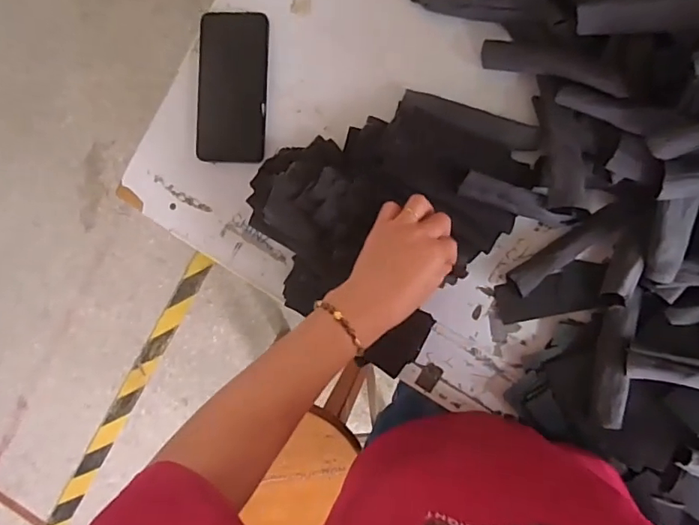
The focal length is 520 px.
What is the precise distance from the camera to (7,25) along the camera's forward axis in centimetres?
152.9

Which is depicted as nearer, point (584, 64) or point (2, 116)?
point (584, 64)

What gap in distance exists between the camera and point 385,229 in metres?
0.487

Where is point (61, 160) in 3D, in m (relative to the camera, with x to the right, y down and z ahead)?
(-0.833, -0.294, 1.502)

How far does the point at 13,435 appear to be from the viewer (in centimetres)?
154.6

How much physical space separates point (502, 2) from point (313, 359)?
0.405 meters

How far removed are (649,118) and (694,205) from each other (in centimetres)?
8.8

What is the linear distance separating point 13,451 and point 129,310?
1.842 ft

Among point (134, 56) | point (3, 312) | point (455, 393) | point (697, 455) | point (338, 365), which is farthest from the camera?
point (3, 312)

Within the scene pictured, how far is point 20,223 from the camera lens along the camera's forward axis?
153.9 centimetres

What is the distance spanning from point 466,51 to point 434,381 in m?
0.369

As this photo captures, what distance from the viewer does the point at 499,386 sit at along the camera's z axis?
1.941 ft

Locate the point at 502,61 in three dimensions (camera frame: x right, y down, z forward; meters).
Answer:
(0.158, -0.208, 0.538)

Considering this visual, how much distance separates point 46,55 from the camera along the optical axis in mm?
1468

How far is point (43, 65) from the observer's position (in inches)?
58.62

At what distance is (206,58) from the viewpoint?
589 millimetres

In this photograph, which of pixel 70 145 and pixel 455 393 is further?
pixel 70 145

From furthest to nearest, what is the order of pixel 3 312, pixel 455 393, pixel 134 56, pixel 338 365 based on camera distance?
pixel 3 312 > pixel 134 56 > pixel 455 393 > pixel 338 365

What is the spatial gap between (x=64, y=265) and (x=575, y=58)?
58.22 inches

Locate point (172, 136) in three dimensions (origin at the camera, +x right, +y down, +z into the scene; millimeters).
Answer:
(-207, -148, 606)

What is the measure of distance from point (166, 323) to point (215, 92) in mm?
1019

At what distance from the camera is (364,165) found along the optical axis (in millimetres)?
551
